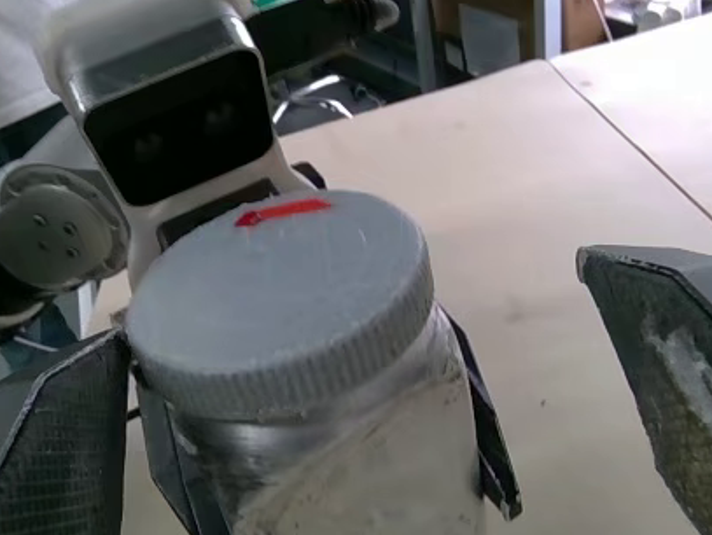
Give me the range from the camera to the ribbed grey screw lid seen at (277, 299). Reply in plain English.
It's roughly 9.7 cm from the lens.

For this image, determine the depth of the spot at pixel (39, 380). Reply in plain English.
Looks like 7.2 cm.

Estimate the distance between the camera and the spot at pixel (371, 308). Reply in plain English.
Close to 9.0 cm.

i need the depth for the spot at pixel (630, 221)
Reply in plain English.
It's about 41.7 cm away.

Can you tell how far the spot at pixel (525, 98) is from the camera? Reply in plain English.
I'd say 57.6 cm.

